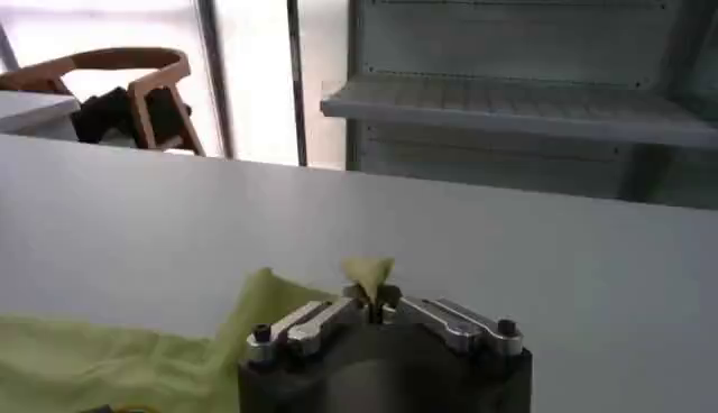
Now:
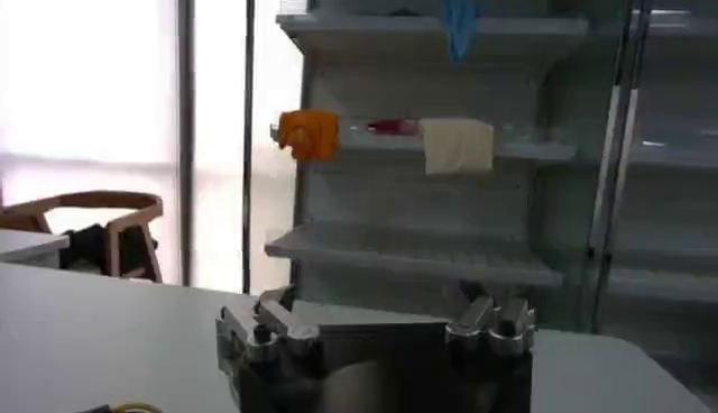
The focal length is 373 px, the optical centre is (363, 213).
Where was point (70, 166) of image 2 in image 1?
[74, 18]
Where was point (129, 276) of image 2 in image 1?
[165, 148]
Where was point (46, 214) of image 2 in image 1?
[63, 78]
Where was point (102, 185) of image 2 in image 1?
[118, 41]
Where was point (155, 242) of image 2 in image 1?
[188, 107]
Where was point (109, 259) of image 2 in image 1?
[140, 129]
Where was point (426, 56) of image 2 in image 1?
out of view
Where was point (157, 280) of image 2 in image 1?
[198, 150]
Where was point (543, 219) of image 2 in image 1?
[695, 54]
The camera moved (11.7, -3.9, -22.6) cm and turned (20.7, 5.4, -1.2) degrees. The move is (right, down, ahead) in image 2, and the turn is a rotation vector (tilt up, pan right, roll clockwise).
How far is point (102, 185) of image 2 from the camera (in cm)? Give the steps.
Same point in image 1: (118, 41)
Lens distortion: small
With the camera's turn undone = (118, 41) rotated by (-20.7, -5.4, 1.2) degrees = (94, 176)
Disparity in y = 176 - 185 = -9 px, too small to triangulate
Estimated depth ≈ 203.0 cm
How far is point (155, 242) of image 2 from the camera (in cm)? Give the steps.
Same point in image 1: (188, 107)
Lens distortion: small
With the camera's turn undone = (188, 107) rotated by (-20.7, -5.4, 1.2) degrees = (151, 239)
Disparity in x = 151 - 155 = -4 px, too small to triangulate
Estimated depth ≈ 189.0 cm
